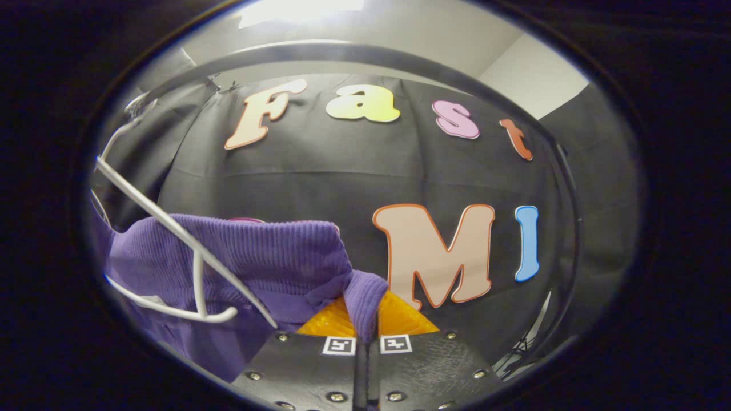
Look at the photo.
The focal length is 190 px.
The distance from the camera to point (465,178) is 45cm.
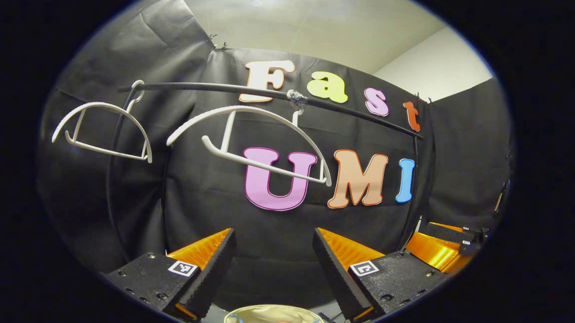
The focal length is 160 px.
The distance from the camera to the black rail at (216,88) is 24cm.
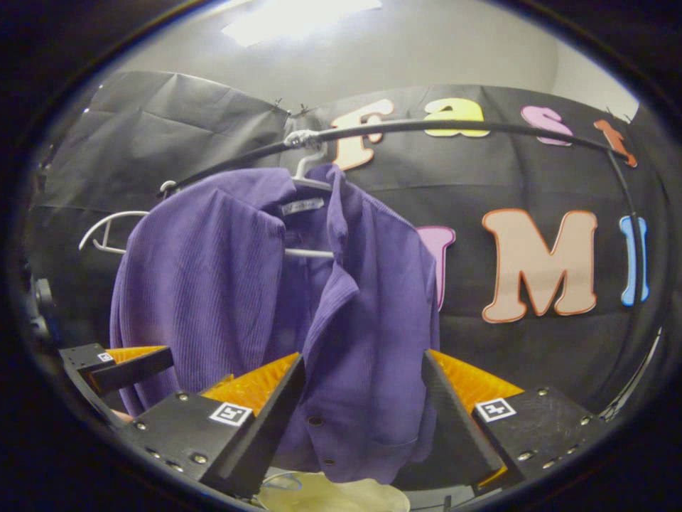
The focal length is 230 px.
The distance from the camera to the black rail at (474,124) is 20cm.
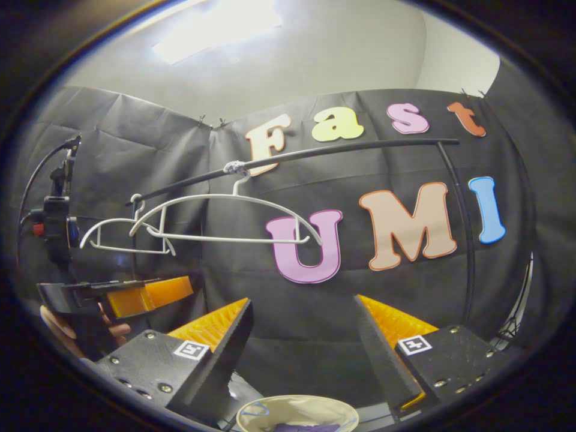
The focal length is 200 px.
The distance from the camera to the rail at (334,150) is 36cm.
